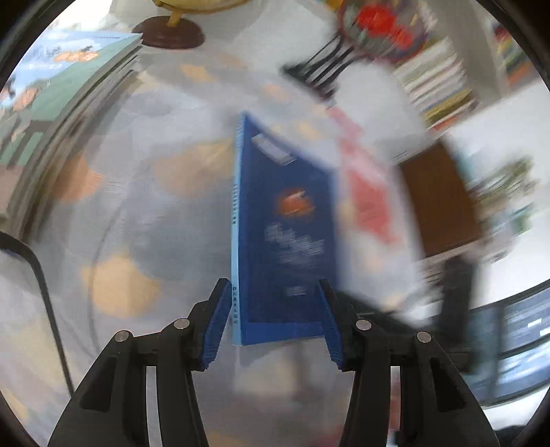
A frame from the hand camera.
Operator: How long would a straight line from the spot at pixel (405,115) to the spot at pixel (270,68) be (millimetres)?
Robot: 431 mm
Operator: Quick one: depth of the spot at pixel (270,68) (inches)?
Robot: 13.9 in
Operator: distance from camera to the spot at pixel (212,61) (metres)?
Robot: 0.245 m
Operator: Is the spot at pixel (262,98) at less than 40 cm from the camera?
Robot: Yes
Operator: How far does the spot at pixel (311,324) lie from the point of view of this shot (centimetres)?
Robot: 17.8 cm
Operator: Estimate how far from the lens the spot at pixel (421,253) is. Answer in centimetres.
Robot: 54.7 cm
